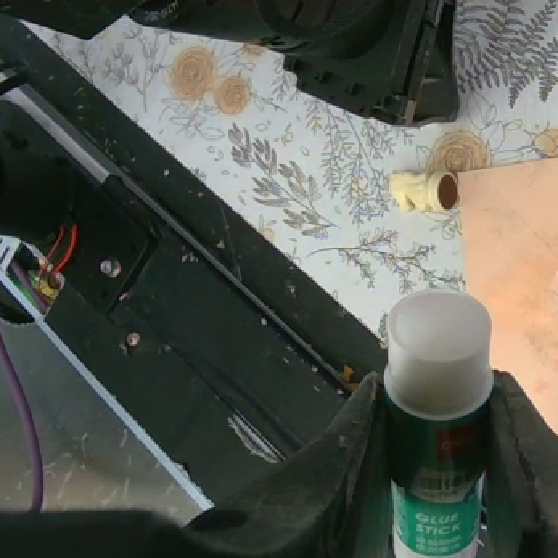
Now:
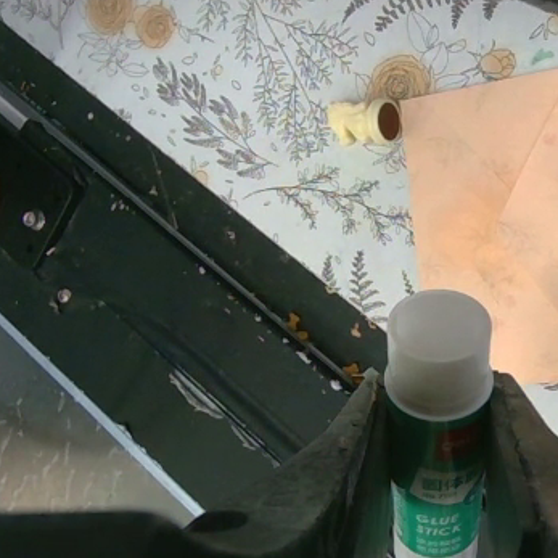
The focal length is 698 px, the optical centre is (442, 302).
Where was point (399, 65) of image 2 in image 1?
[458, 139]
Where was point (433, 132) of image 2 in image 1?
[489, 203]
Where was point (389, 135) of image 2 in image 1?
[447, 205]
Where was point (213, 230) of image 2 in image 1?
[275, 284]
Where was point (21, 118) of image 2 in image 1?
[104, 173]
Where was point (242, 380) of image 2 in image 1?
[296, 427]
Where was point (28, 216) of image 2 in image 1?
[105, 263]
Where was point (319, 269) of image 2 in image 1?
[375, 325]
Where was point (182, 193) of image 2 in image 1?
[247, 248]
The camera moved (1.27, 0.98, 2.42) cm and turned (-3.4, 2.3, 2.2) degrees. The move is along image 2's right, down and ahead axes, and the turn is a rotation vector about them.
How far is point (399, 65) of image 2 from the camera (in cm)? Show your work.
In image 1: (458, 139)
Lens distortion: small
Without the rotation = (458, 139) rotated by (3.4, -2.3, -2.2) degrees = (423, 95)
Shift in y = 95 − 65 = 30 px
Pixels from centre = 95 − 302 = -207 px
Depth = (focal length × move down − pixels from centre × move ahead) / shift = (698 × 0.98 − (-207) × 2.42) / 30 = (684.04 − (-500.94)) / 30 = 1184.98 / 30 = 39.5 cm
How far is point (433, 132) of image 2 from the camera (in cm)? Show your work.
In image 1: (489, 203)
Lens distortion: small
Without the rotation = (489, 203) rotated by (3.4, -2.3, -2.2) degrees = (457, 159)
Shift in y = 159 − 132 = 27 px
Pixels from centre = 159 − 302 = -143 px
Depth = (focal length × move down − pixels from centre × move ahead) / shift = (698 × 0.98 − (-143) × 2.42) / 27 = (684.04 − (-346.06)) / 27 = 1030.1 / 27 = 38.2 cm
